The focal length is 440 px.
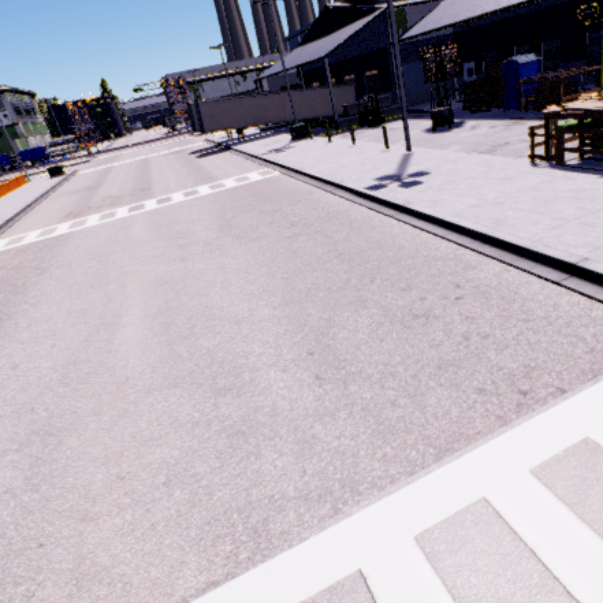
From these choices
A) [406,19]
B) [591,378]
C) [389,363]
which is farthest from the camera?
[406,19]

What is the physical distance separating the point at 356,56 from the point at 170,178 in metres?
22.3

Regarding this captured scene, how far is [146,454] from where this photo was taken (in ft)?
20.6

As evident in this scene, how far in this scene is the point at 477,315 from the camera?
283 inches

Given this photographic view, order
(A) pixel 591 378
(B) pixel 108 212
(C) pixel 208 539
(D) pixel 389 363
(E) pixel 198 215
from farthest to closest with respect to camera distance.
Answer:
1. (B) pixel 108 212
2. (E) pixel 198 215
3. (D) pixel 389 363
4. (A) pixel 591 378
5. (C) pixel 208 539

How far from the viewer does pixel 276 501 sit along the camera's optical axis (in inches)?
199

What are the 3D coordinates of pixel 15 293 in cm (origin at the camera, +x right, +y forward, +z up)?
(-874, 1437, 33)

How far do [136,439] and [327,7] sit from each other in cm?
4711

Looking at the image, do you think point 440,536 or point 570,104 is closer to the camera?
point 440,536

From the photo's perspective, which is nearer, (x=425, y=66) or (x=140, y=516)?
(x=140, y=516)

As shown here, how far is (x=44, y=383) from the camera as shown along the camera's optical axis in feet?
28.7

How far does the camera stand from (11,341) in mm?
10978

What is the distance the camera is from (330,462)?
209 inches

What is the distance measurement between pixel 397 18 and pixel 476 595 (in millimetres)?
38878

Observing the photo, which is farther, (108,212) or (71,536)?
(108,212)

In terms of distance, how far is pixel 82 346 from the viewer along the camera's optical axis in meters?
9.78

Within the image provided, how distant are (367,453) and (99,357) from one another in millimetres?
6175

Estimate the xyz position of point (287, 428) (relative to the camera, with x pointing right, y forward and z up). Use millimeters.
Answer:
(-154, 5996, -1666)

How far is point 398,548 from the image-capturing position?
420cm

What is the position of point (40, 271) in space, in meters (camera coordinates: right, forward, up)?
(-9.00, 16.06, 1.13)

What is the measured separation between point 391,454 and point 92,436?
4485 millimetres

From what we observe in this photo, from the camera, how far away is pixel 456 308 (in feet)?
24.7

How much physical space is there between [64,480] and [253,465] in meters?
2.62
